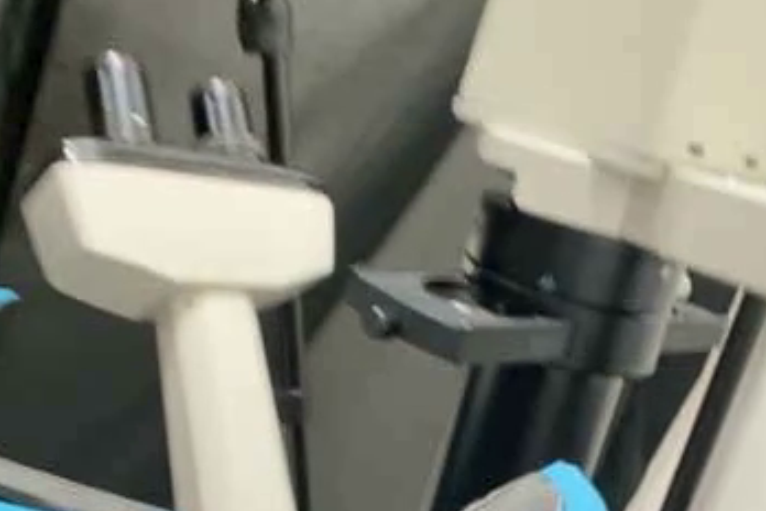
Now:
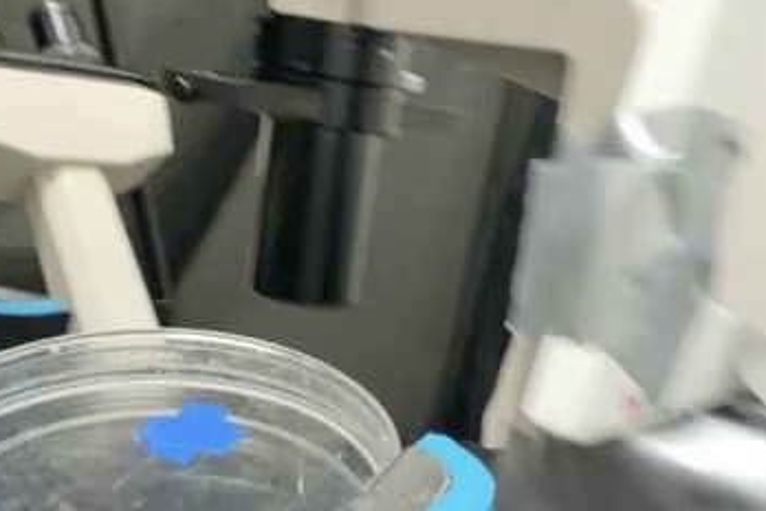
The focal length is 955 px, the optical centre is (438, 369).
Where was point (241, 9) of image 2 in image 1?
[413, 70]
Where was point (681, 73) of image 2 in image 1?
out of view
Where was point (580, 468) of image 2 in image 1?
out of view
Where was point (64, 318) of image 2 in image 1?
out of view
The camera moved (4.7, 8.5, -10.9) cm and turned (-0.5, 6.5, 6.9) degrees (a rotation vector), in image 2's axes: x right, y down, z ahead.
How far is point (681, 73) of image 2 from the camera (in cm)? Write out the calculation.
Same point in image 1: out of view, so can't triangulate
Depth ≈ 26.1 cm
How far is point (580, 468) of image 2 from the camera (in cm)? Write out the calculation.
Same point in image 1: out of view, so can't triangulate
Depth ≈ 28.4 cm
